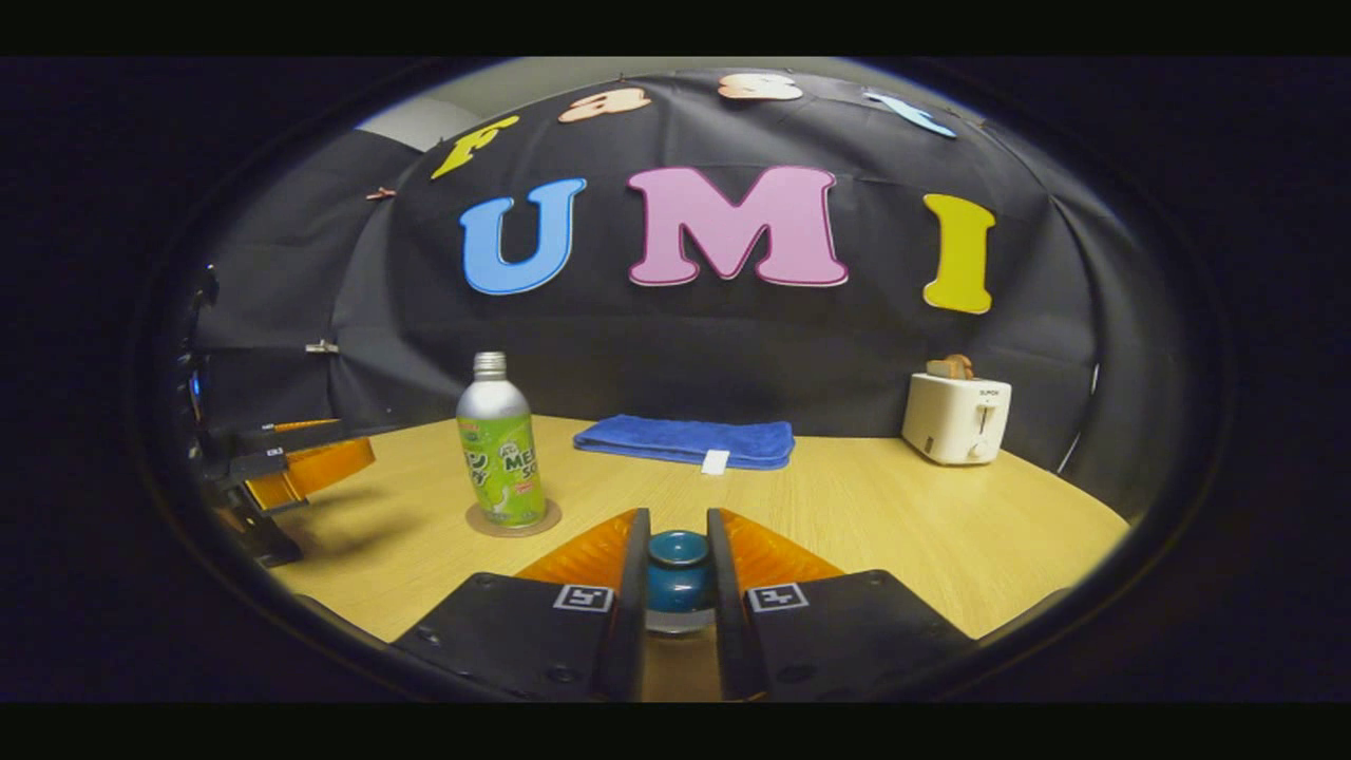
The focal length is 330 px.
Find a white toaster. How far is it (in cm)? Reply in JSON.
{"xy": [954, 423], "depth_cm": 37.7}
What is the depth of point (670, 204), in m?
0.516
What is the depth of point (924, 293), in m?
0.464
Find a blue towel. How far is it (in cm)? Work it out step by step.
Pixel: (659, 439)
Edges: (575, 436), (792, 446)
Span in pixels = √((792 − 575)² + (446 − 436)²) = 217 px
Actual span ≈ 36.7 cm
Depth = focal length × actual span / span in pixels = 330 × 36.7 / 217 = 55.8 cm
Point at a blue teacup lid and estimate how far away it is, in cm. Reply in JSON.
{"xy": [678, 547], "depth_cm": 12.1}
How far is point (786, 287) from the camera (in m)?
0.532
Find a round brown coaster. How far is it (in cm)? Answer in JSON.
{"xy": [476, 518], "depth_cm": 26.5}
